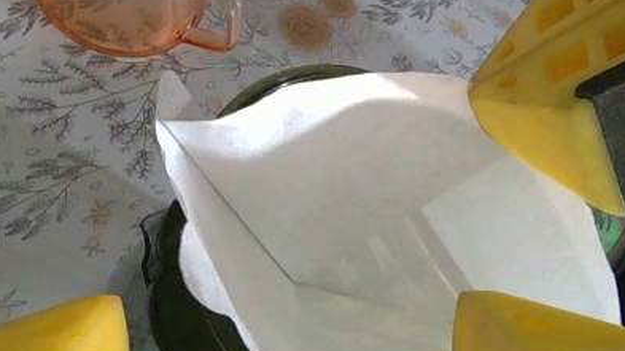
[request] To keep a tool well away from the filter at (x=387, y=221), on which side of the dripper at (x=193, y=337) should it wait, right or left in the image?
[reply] Left.
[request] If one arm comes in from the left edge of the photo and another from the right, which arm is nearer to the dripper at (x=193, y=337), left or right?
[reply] Left.
